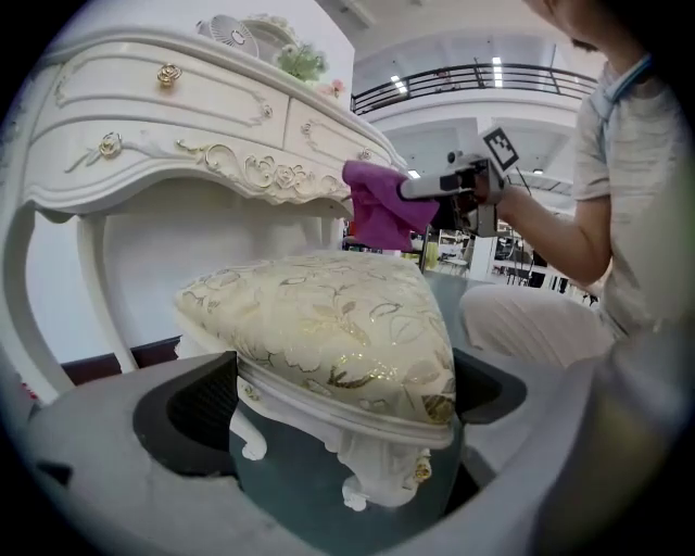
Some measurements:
* **foreground pick, the cushion @ <325, 316> vs the cloth @ <380, 206>:** the cushion
* **the spot at <295, 313> camera depth:** 8.7 centimetres
* **distance from camera to the spot at <305, 328>:** 7.8 centimetres
* **depth at the spot at <359, 142>:** 34.3 centimetres
